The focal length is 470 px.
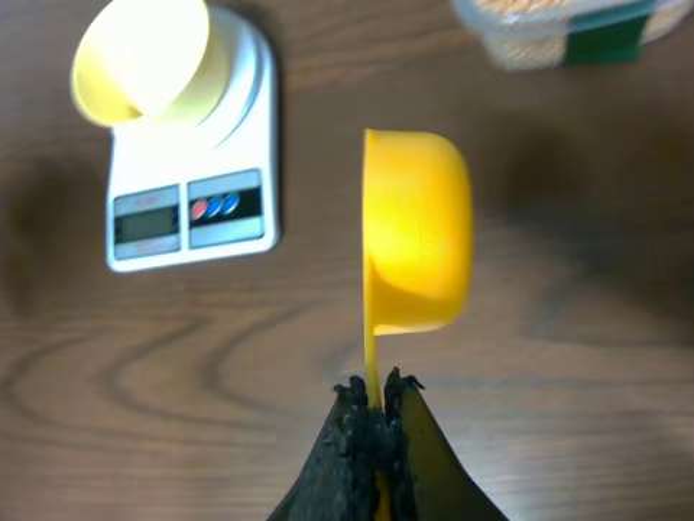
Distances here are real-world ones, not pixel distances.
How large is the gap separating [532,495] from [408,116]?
0.264m

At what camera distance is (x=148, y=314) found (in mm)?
383

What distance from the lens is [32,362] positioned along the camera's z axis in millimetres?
412

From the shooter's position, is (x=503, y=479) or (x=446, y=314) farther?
(x=503, y=479)

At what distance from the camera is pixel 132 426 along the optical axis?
0.362m

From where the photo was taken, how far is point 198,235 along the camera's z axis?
366 millimetres

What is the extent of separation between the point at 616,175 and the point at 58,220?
466mm

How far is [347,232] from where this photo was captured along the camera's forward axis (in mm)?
342

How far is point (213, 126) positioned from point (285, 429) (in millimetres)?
230

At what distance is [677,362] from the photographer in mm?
254

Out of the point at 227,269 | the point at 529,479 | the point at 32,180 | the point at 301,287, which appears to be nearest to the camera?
the point at 529,479

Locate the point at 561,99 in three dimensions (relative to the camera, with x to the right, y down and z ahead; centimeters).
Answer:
(14.7, -11.0, 31.3)

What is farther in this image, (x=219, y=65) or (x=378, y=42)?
(x=378, y=42)

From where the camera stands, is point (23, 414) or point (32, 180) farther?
point (32, 180)

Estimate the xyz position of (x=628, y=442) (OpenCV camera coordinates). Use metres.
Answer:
(0.156, 0.101, 0.253)

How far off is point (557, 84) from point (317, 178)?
7.22 inches

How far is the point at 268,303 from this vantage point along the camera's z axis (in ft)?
1.146

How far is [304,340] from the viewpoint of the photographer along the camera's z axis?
1.092 ft

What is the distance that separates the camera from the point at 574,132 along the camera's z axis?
0.305 meters

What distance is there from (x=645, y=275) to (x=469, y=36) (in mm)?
212

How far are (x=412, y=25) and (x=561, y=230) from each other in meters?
0.202

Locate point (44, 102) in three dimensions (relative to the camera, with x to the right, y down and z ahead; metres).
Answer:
(-0.315, -0.165, 0.496)

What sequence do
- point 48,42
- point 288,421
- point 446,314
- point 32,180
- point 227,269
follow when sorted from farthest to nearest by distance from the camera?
point 48,42 → point 32,180 → point 227,269 → point 288,421 → point 446,314
